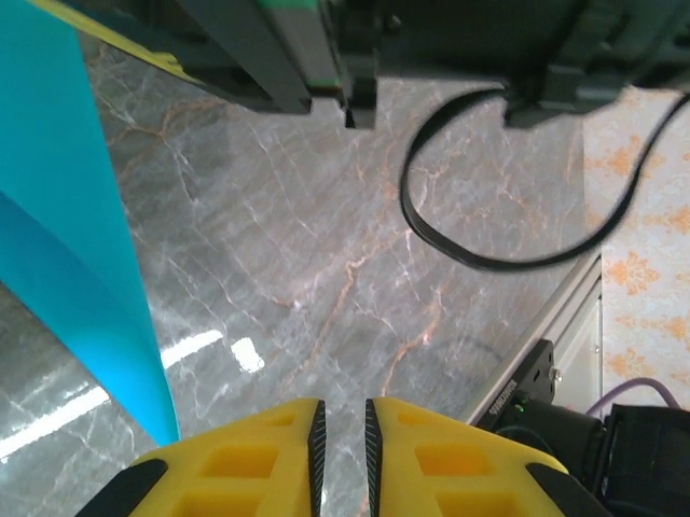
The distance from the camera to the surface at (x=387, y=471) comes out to 6 cm.
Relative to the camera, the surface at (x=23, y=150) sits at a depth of 10 cm.
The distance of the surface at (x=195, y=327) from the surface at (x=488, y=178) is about 23 cm.
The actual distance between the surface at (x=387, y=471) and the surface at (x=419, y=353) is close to 19 cm.
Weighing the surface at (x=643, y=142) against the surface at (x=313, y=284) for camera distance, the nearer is the surface at (x=313, y=284).
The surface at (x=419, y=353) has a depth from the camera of 25 cm.
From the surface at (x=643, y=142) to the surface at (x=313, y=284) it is 47 cm.
